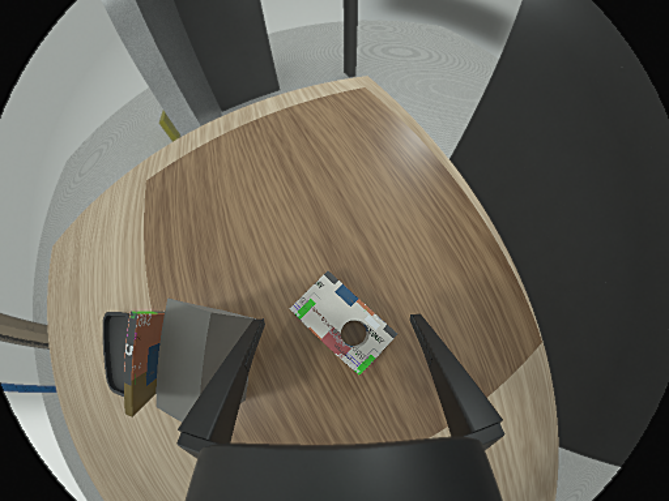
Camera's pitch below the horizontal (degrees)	71 deg
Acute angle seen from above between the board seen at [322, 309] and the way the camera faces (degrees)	42 deg
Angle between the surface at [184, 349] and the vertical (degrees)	90 deg
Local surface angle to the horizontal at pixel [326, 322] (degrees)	0 deg
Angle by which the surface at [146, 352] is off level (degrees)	66 deg
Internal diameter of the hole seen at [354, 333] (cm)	1.9 centimetres
